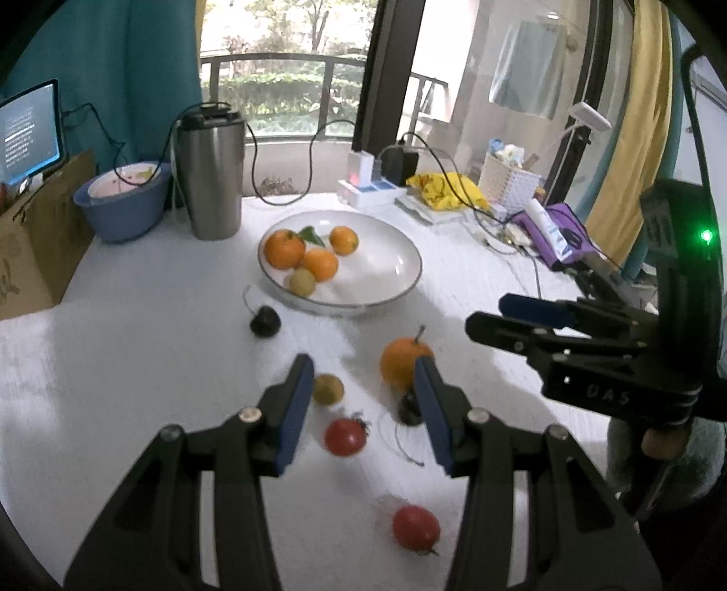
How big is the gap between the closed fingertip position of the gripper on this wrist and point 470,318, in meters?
0.069

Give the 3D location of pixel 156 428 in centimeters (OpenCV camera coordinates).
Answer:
(-15.0, 9.9, 14.5)

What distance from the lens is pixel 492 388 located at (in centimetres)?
22.3

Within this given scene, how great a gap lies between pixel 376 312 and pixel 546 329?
0.168 metres

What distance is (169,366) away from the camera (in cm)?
18.5

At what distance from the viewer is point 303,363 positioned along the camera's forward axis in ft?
0.358

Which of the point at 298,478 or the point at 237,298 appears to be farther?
the point at 237,298

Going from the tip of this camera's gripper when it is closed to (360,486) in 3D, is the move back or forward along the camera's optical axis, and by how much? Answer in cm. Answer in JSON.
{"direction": "forward", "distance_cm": 2.2}

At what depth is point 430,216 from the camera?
0.422m

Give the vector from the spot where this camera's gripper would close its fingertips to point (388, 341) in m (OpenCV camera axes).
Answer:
(0.025, 0.009, 0.120)

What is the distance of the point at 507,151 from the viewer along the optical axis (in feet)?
1.473

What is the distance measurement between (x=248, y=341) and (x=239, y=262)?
0.372 ft

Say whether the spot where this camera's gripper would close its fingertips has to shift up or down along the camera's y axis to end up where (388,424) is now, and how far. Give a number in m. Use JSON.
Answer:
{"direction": "down", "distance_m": 0.062}

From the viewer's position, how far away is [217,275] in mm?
276

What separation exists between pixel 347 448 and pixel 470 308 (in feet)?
0.691

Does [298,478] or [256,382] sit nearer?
[298,478]

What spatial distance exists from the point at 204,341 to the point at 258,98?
19.15 inches

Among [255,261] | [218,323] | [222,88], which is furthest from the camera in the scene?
[222,88]

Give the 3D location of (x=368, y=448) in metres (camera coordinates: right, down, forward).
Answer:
(0.005, 0.109, 0.175)

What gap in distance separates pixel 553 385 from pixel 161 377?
0.256 metres

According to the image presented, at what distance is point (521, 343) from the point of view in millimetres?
122

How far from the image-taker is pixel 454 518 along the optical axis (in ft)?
0.449

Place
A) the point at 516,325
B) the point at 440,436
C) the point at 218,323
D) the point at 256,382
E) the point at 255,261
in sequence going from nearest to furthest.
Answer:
the point at 440,436 < the point at 516,325 < the point at 256,382 < the point at 218,323 < the point at 255,261

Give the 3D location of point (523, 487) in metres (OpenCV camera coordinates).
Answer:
(0.129, 0.154, 0.152)

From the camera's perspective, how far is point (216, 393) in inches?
7.12

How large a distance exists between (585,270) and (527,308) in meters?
0.352

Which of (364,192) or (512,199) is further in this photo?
(512,199)
